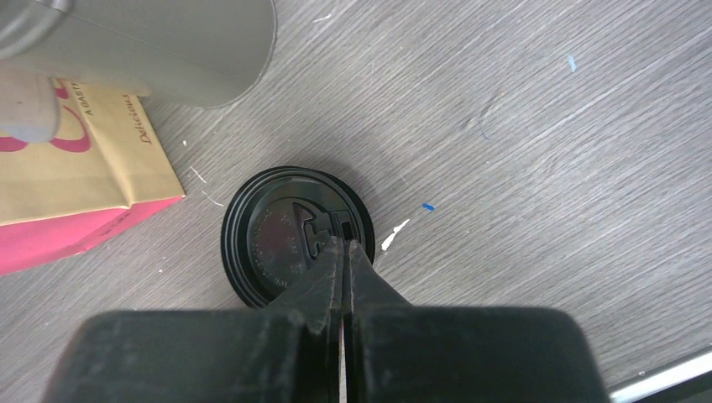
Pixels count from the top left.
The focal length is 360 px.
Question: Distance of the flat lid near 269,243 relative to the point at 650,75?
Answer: approximately 235 mm

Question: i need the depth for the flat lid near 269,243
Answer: approximately 226 mm

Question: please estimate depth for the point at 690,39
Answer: approximately 188 mm

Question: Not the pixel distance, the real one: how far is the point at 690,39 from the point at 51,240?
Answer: approximately 367 mm

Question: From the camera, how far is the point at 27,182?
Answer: approximately 168 mm

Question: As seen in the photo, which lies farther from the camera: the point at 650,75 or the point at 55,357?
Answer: the point at 55,357

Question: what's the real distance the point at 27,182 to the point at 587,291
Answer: approximately 304 mm

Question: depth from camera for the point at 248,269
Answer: approximately 228 mm

